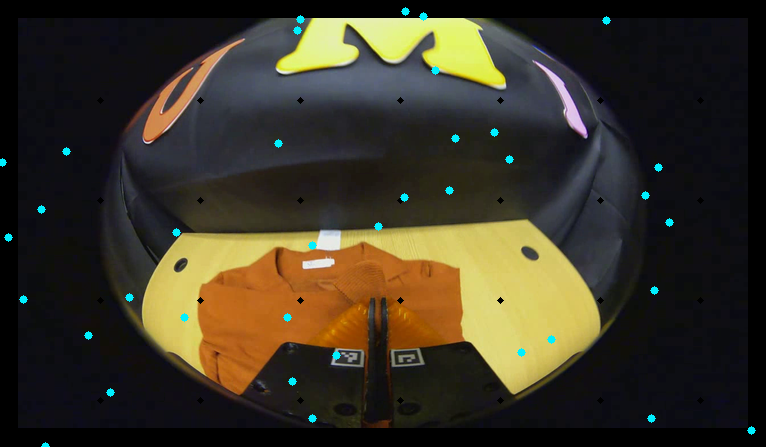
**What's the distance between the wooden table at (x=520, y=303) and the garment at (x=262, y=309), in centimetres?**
about 43 centimetres

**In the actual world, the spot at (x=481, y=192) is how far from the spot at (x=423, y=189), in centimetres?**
about 13 centimetres

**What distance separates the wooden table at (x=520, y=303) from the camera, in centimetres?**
about 22 centimetres

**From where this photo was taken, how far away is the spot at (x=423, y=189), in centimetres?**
about 29 centimetres

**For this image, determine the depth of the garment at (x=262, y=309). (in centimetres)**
about 21 centimetres

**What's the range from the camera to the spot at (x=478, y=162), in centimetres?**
about 26 centimetres

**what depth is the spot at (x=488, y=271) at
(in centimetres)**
about 30 centimetres

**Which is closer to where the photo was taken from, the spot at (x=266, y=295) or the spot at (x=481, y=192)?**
the spot at (x=266, y=295)

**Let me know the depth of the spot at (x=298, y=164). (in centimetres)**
about 23 centimetres

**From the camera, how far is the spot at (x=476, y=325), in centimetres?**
about 20 centimetres

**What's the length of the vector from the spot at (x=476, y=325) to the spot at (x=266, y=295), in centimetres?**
about 33 centimetres

